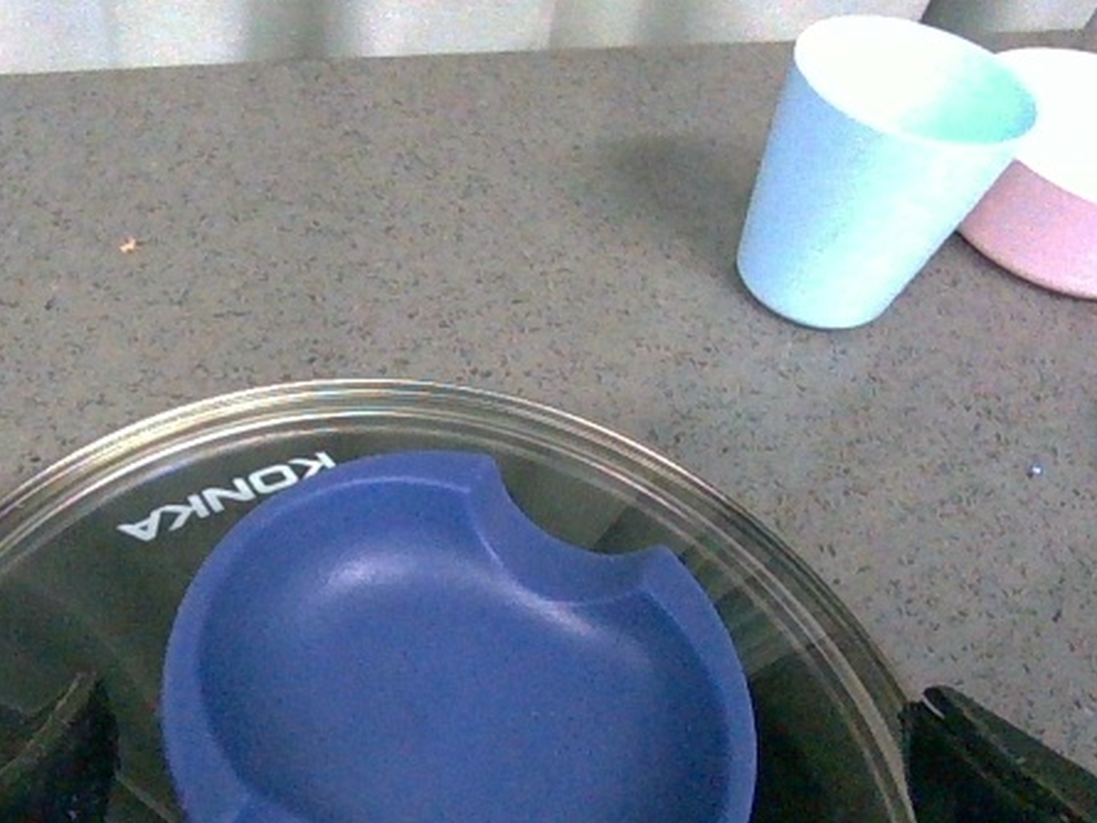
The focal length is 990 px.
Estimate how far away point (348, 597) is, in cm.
11.0
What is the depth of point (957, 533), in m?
0.297
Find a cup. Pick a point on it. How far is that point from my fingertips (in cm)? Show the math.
Where the fingertips would meet: at (495, 717), depth: about 10.2 cm
Cup: at (836, 213), depth: about 31.0 cm
Ahead = object depth - fingertip depth = 31.0 - 10.2 = 20.8 cm
Right of the fingertips: about 12.6 cm
Down from the fingertips: about -11.5 cm
Total distance = sqrt(ahead^2 + right^2 + down^2) = sqrt(20.8^2 + 12.6^2 + (-11.5)^2) = 26.9 cm
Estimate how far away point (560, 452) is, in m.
0.184
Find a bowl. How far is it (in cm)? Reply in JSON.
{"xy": [464, 735], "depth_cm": 10.2}
